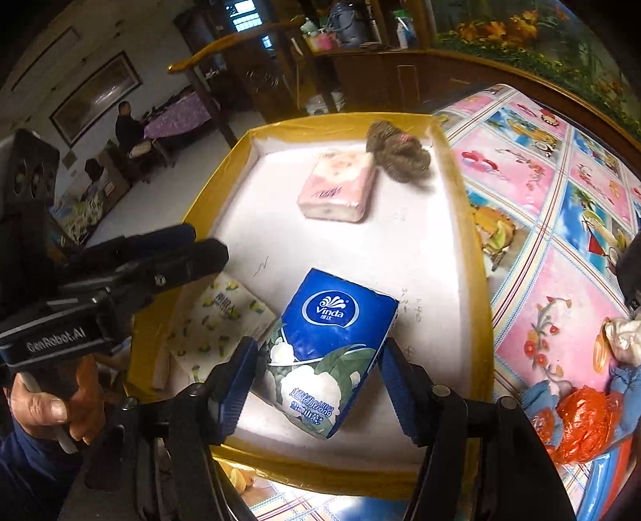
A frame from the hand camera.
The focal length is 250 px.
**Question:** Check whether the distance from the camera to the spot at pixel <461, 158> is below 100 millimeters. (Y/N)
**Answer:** N

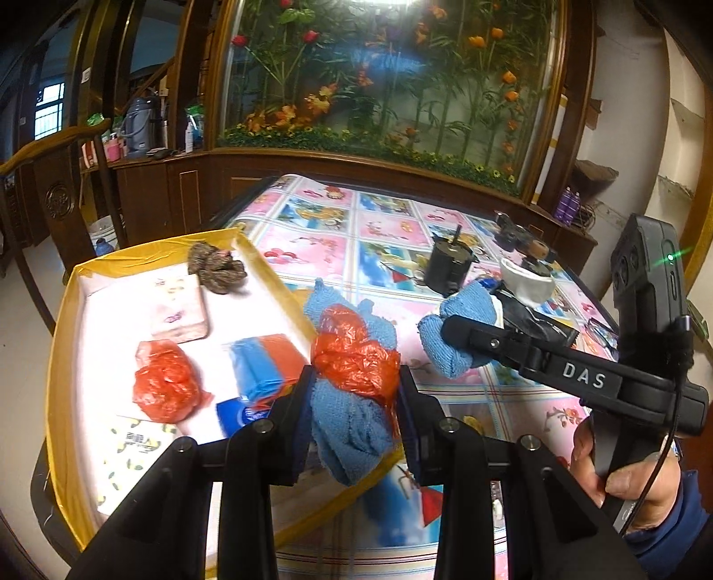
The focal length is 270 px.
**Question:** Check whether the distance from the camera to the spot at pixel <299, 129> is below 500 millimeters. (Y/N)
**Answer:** N

